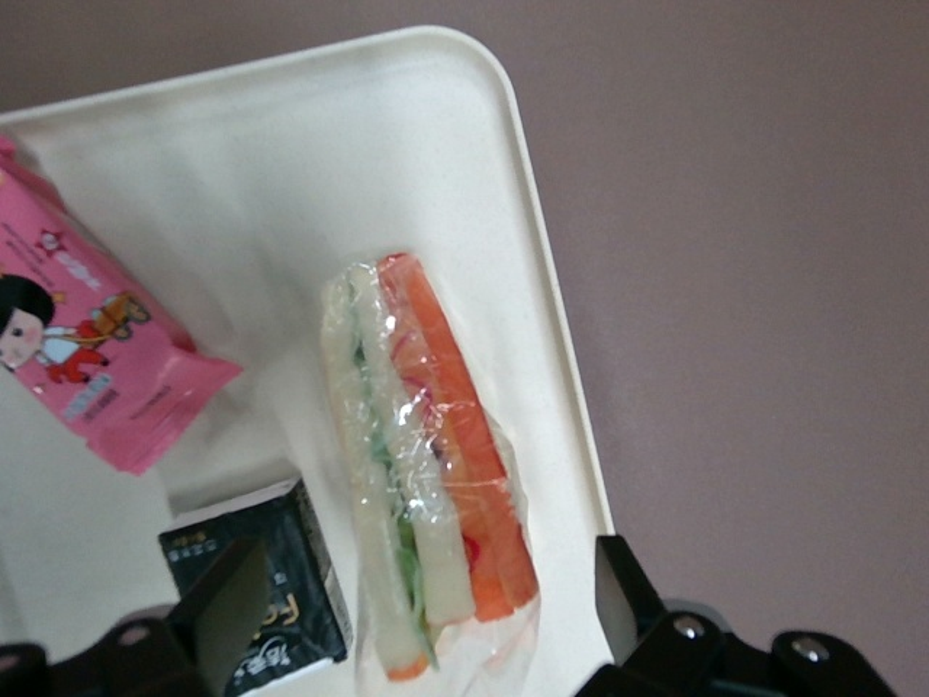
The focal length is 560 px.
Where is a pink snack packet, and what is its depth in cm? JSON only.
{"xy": [89, 341], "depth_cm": 19.1}
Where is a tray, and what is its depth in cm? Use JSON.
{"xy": [237, 182], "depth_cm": 22.7}
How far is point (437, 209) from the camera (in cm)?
23.5
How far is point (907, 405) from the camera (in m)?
0.26
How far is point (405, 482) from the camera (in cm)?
19.6
